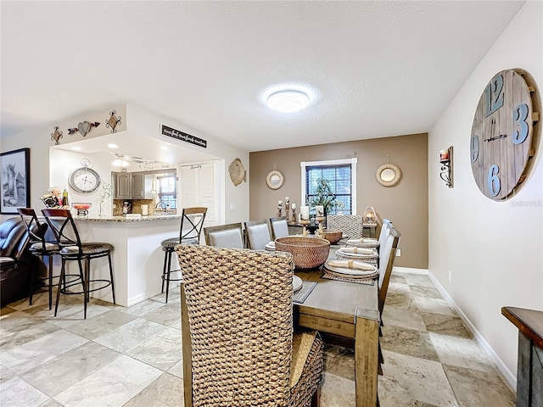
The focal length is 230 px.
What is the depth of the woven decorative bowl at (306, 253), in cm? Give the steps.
Endpoints: (275, 249), (329, 253)
Physical size ≈ 36.0 cm
Apparent size = √((329 − 275)² + (253 − 249)²) = 54 px
Depth = focal length × physical size / apparent size = 230 × 36.0 / 54 = 153.3 cm
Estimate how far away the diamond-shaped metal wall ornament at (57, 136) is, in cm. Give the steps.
Endpoints: (58, 126), (52, 141)
Physical size ≈ 23.7 cm
Apparent size = √((58 − 52)² + (141 − 126)²) = 16 px
Depth = focal length × physical size / apparent size = 230 × 23.7 / 16 = 340.7 cm
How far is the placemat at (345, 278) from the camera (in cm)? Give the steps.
Endpoints: (323, 273), (374, 282)
Physical size ≈ 31.3 cm
Apparent size = √((374 − 323)² + (282 − 273)²) = 52 px
Depth = focal length × physical size / apparent size = 230 × 31.3 / 52 = 138.4 cm
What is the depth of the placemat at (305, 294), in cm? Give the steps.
Endpoints: (311, 281), (294, 303)
Physical size ≈ 14.2 cm
Apparent size = √((311 − 294)² + (303 − 281)²) = 28 px
Depth = focal length × physical size / apparent size = 230 × 14.2 / 28 = 116.6 cm
